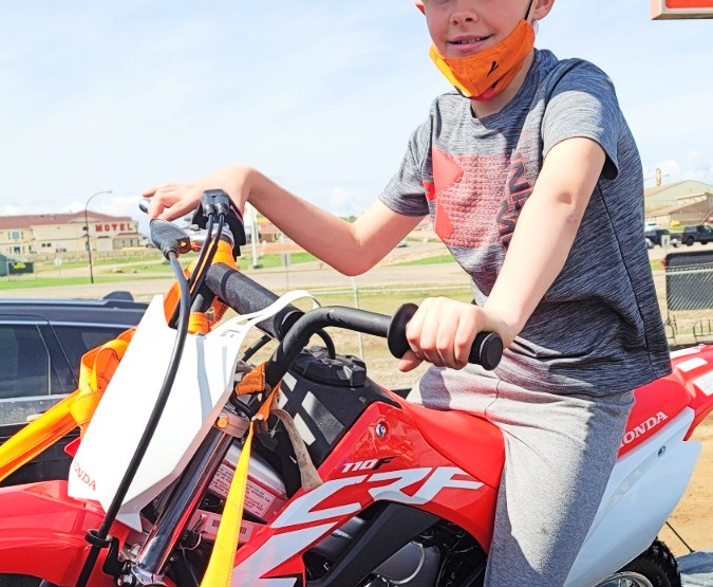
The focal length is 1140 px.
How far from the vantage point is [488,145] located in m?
2.53

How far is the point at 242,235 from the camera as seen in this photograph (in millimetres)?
2450

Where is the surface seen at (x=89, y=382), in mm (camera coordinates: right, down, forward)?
(-552, 187, 2420)

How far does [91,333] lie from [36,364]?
331 millimetres

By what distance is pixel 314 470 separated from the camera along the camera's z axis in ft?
7.17

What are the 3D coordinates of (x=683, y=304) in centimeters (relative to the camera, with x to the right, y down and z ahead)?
(513, 15, 1749)

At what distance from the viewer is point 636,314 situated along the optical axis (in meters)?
2.48

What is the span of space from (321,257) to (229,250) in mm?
550

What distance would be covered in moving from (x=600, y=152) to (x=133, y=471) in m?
1.05

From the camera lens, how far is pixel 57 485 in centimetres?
230

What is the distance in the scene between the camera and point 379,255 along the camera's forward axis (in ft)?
9.95

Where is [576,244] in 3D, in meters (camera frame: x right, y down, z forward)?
(0.47, -0.10, 2.42)

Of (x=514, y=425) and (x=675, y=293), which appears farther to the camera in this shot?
(x=675, y=293)

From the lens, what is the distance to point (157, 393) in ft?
6.86

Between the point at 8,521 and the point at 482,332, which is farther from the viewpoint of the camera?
the point at 8,521

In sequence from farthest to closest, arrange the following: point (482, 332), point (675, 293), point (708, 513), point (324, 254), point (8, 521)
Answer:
point (675, 293) > point (708, 513) > point (324, 254) > point (8, 521) > point (482, 332)

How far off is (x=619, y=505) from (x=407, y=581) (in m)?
0.62

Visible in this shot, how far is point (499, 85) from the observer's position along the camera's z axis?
2440 mm

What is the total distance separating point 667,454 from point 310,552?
112cm

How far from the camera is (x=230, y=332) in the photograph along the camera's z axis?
216cm

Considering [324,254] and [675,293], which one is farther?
[675,293]

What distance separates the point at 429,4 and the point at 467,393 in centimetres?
89

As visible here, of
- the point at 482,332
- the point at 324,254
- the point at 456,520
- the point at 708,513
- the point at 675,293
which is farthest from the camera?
the point at 675,293
